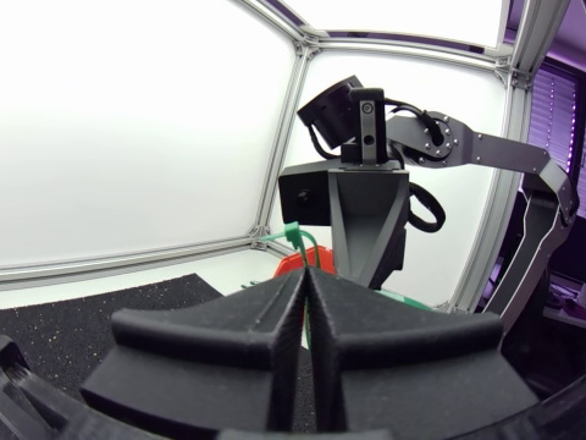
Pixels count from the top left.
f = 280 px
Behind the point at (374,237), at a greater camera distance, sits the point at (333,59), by 68.7 centimetres.
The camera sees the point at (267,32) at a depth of 73.9 centimetres.
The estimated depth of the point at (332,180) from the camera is 16.2 centimetres.
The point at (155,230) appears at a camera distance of 68.4 centimetres.
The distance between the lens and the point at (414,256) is 75.1 centimetres.
